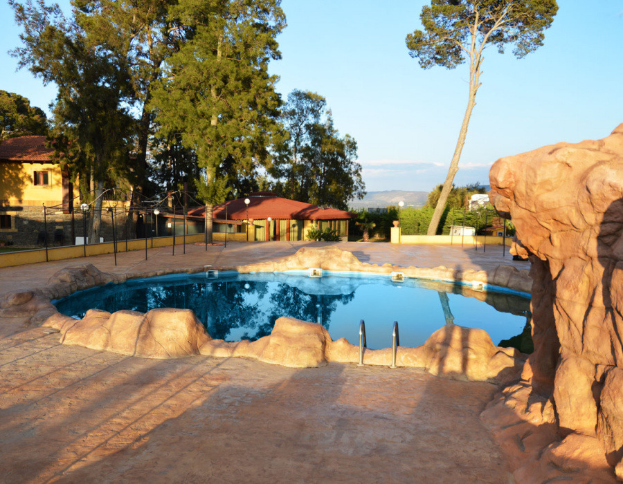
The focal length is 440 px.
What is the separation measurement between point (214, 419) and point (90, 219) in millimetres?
23581

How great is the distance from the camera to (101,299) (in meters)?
12.3

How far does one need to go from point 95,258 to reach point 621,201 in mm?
17759

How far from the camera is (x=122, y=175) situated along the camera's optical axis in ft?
76.7

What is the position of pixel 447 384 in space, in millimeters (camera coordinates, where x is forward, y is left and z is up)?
(6082, -1883, -1969)

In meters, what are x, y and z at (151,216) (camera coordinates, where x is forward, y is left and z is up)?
(27.41, 9.95, 1.58)

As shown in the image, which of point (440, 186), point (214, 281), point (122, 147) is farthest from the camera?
point (440, 186)

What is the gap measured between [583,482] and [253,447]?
9.27 ft

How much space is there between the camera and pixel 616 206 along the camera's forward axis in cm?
387

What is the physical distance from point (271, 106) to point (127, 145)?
8105 millimetres

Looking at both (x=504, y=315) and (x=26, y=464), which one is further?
(x=504, y=315)

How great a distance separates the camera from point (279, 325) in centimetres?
736

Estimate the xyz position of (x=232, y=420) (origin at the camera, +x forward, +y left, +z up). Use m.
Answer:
(4.88, 0.88, -1.98)

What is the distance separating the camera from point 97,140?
22.2m

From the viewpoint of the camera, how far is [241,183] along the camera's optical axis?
1332 inches

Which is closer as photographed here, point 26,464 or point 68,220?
point 26,464

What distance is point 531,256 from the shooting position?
5.85 meters

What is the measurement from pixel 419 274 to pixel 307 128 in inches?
1025

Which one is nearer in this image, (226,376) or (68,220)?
(226,376)

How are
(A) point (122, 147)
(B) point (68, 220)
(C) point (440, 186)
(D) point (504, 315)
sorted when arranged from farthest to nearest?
(C) point (440, 186) → (B) point (68, 220) → (A) point (122, 147) → (D) point (504, 315)

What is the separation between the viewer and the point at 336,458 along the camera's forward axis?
412 centimetres

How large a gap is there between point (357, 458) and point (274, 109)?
2471 centimetres

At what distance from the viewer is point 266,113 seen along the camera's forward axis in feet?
86.3
